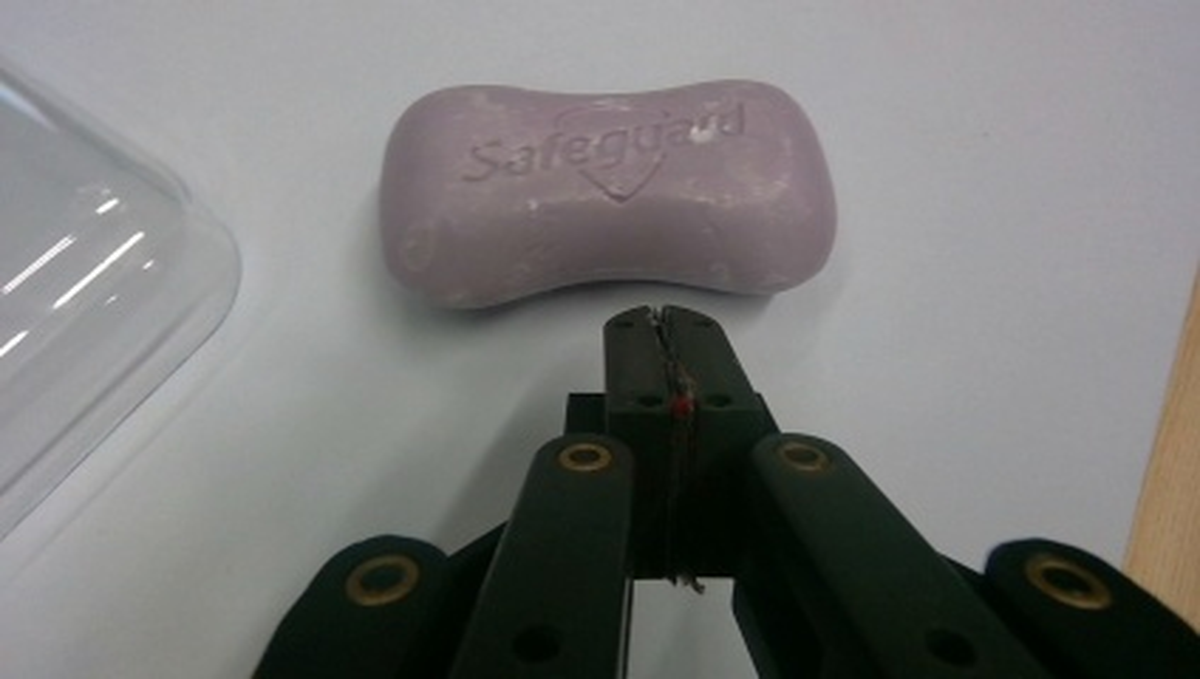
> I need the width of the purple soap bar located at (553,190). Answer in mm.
37 mm
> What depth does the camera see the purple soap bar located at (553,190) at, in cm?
11.4 cm
